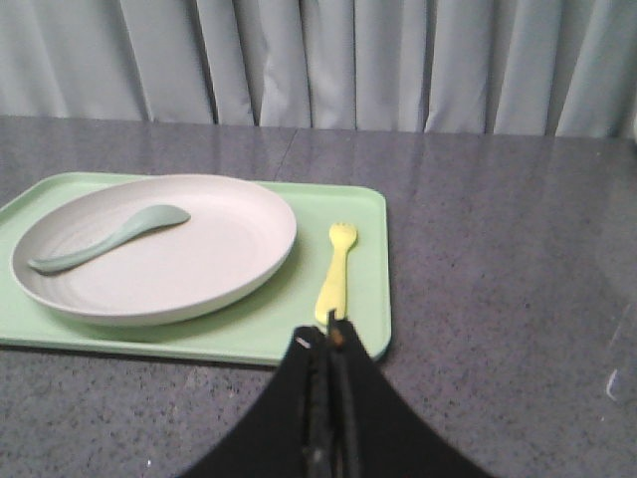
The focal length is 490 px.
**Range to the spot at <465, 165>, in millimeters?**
623 mm

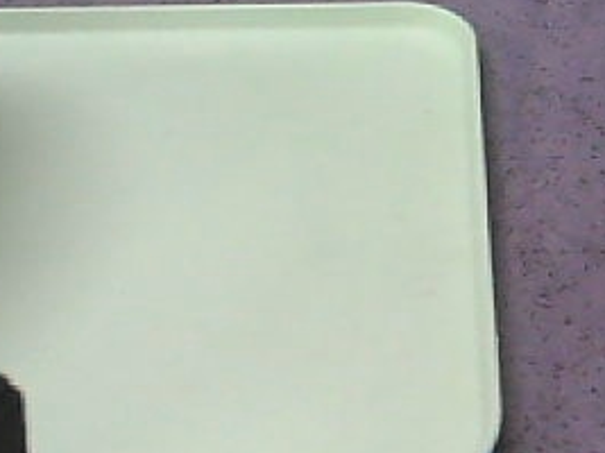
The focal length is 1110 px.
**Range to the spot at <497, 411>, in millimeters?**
321 mm

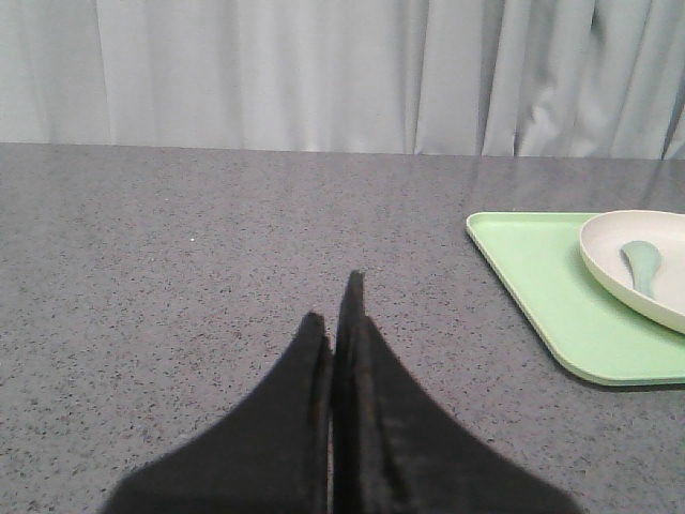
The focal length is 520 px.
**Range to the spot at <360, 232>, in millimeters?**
568 mm

